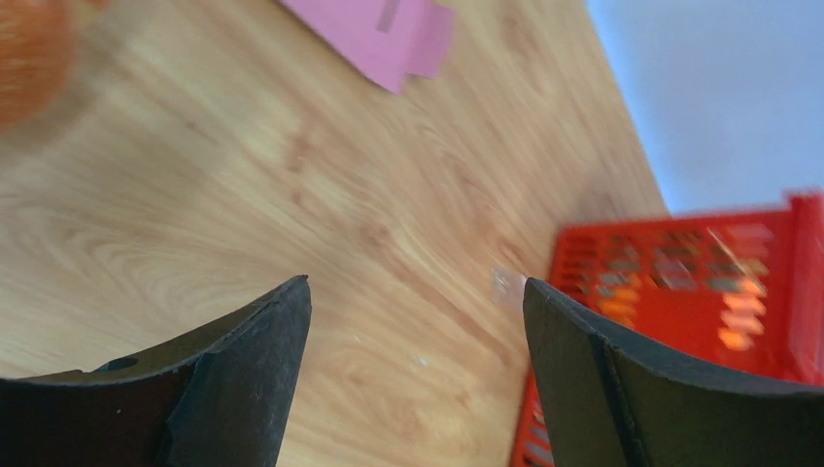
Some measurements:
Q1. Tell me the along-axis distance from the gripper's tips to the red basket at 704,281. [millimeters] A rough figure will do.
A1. 124 mm

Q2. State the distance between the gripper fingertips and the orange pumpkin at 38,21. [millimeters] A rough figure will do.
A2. 216 mm

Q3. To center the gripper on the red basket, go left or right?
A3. right

